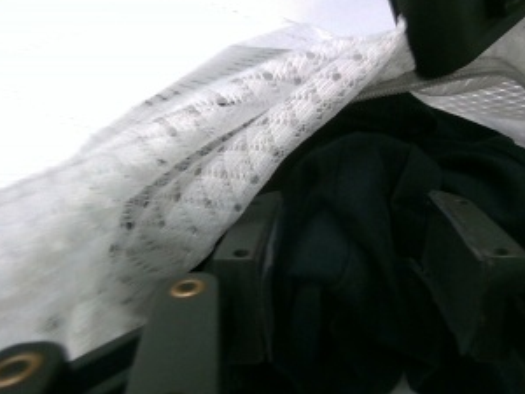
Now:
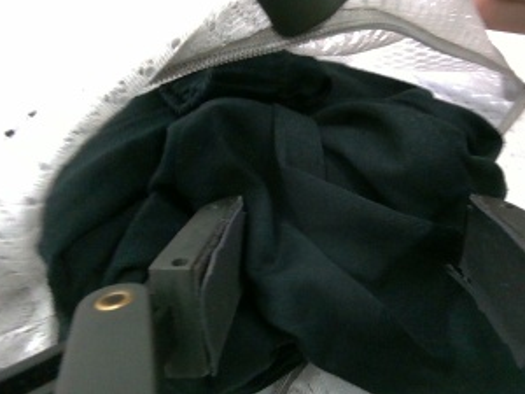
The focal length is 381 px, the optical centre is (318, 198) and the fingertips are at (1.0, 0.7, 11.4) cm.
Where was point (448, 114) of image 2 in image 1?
out of view
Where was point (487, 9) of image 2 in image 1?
out of view
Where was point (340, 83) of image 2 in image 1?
[437, 124]
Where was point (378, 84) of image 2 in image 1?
[466, 128]
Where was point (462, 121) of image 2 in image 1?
out of view
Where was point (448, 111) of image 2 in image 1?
out of view
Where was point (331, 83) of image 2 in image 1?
[436, 124]
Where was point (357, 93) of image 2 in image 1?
[450, 135]
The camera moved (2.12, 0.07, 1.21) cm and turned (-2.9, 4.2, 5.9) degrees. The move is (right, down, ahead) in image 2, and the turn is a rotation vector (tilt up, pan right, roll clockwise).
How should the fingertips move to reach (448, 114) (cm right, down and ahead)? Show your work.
Match in image 1: out of view, so can't triangulate
Depth ≈ 12.5 cm
Right of the camera = (x − centre x) × depth / focal length = (448 − 318) × 12.5 / 381 = 4.3 cm
Down from the camera = (y − centre y) × depth / focal length = (114 − 198) × 12.5 / 381 = -2.8 cm
From the fingertips = (right, down, depth) − fingertips = (4.3, -2.8, 12.5) − (1.0, 0.7, 11.4) = (3.3, -3.5, 1.1) cm
Between the fingers? no
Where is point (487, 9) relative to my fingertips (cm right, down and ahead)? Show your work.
Match in image 1: out of view, so can't triangulate
Depth ≈ 15.0 cm
Right of the camera = (x − centre x) × depth / focal length = (487 − 318) × 15.0 / 381 = 6.7 cm
Down from the camera = (y − centre y) × depth / focal length = (9 − 198) × 15.0 / 381 = -7.4 cm
From the fingertips = (right, down, depth) − fingertips = (6.7, -7.4, 15.0) − (1.0, 0.7, 11.4) = (5.7, -8.1, 3.6) cm
Between the fingers? no
